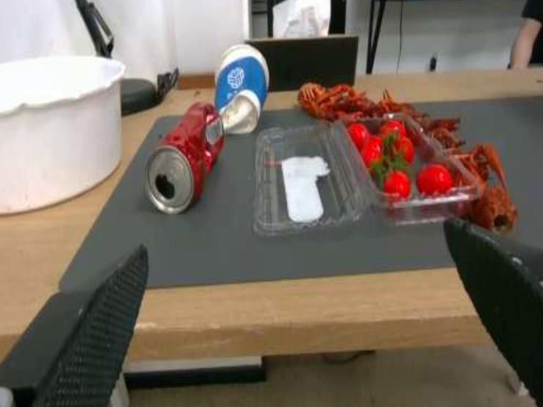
(1) Out of the red drink can near (x=185, y=157) and the blue-and-white paper cup near (x=240, y=90), which is closer in? Format: JSON
Solution: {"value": "red drink can"}
(2) Tell me which of the spot at pixel (x=235, y=400) and the big white bowl near (x=13, y=127) is more distant from the lens. Format: JSON
Solution: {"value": "spot at pixel (x=235, y=400)"}
(3) Range to the spot at pixel (x=287, y=75) (cm)? Format: JSON
Solution: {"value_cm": 74.3}
(4) the depth at the spot at pixel (x=185, y=87) (cm)? Format: JSON
Solution: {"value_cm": 79.4}
(5) closest to cam between the spot at pixel (x=533, y=352) and the spot at pixel (x=337, y=59)? Format: JSON
Solution: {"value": "spot at pixel (x=533, y=352)"}
(6) Which one is more distant from the lens: the spot at pixel (x=312, y=233) or the spot at pixel (x=410, y=303)? Format: JSON
Solution: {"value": "spot at pixel (x=312, y=233)"}
(7) How far is the blue-and-white paper cup near (x=240, y=90) located from the red drink can near (x=185, y=157) (cm)? Format: JSON
Solution: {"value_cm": 23.3}
